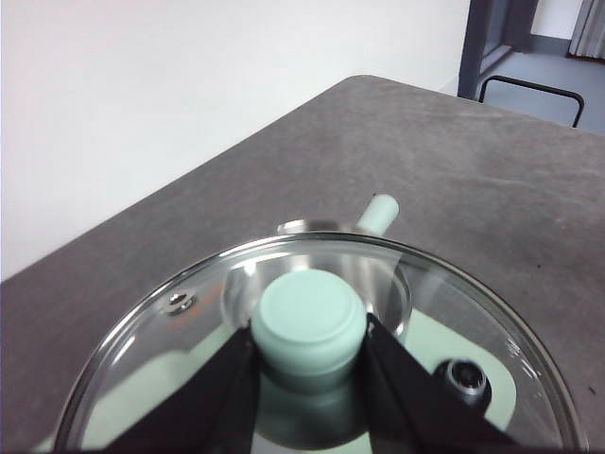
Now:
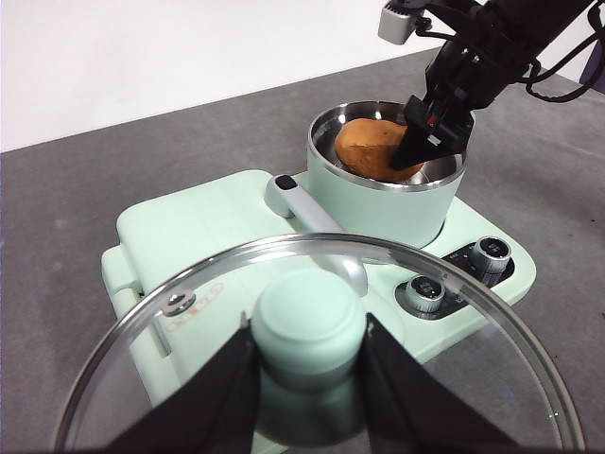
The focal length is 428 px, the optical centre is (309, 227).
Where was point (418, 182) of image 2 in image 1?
hidden
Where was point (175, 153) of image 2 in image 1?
[59, 322]
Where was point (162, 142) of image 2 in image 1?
[39, 309]
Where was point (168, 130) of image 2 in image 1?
[44, 287]
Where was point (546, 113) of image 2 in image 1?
[452, 145]
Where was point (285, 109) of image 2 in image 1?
[182, 214]
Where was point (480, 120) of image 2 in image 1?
[392, 171]
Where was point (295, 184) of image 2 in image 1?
hidden
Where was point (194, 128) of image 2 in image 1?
[76, 275]
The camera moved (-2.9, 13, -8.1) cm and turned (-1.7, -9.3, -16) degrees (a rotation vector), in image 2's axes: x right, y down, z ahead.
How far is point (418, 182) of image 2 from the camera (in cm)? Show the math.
Same point in image 1: hidden, so can't triangulate
Depth by eye ≈ 45.2 cm
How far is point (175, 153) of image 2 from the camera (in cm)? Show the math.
Same point in image 1: (59, 322)
Lens distortion: small
Corrected for the turn = (59, 322) rotated by (1.7, 9.3, 16) degrees = (132, 245)
Shift in y = 245 - 153 = 92 px
Pixels from centre = 245 - 227 = 18 px
Depth = (focal length · move down - pixels from centre · move ahead) / shift = (428 · 13 - 18 · (-8.1)) / 92 = (5564 - (-145.8)) / 92 = 5709.8 / 92 = 62.1 cm
